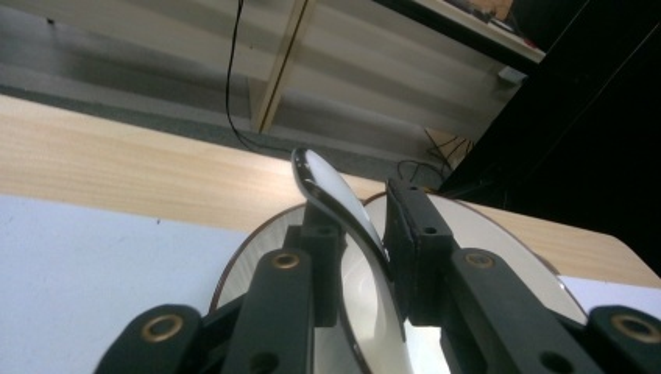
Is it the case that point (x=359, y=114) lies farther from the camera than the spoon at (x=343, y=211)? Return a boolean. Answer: True
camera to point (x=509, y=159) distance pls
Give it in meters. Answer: 1.279 m.
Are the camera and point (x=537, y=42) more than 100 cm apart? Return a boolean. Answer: True
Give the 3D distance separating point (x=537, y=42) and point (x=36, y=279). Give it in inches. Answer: 82.0 in.
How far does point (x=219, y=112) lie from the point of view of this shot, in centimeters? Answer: 142.2 cm.
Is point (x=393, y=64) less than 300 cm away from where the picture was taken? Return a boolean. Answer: True
